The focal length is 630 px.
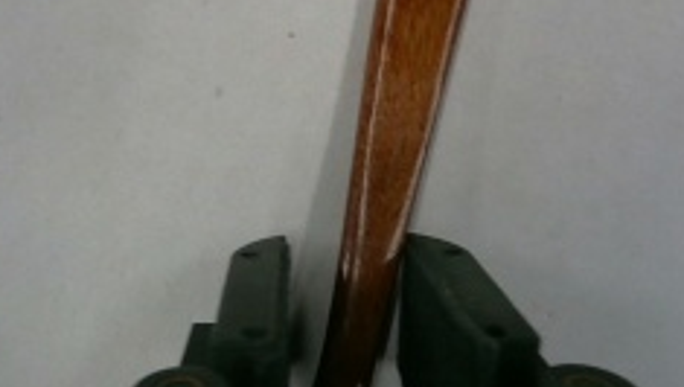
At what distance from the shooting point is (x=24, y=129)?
0.10m

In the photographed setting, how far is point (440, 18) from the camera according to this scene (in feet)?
0.35

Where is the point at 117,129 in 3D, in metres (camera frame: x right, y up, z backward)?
(-0.038, 0.011, -0.106)

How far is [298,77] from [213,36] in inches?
0.63

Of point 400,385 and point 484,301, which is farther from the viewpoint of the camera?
point 400,385

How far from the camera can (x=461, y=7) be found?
108 millimetres

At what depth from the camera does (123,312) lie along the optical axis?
0.10m

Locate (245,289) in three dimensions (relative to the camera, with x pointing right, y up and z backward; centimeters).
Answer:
(-1.2, -1.2, -8.0)

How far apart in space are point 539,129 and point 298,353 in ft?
0.18

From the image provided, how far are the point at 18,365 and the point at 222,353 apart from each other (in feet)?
0.19

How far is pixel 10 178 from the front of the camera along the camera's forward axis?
0.10m

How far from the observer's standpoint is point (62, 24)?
0.11 meters

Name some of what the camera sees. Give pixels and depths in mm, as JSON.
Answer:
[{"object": "wooden spoon", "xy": [397, 114], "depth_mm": 106}]

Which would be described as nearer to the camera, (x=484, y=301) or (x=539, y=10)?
(x=484, y=301)

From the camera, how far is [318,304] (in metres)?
0.10

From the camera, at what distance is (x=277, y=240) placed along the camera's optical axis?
10.6 centimetres

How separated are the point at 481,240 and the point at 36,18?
85 mm
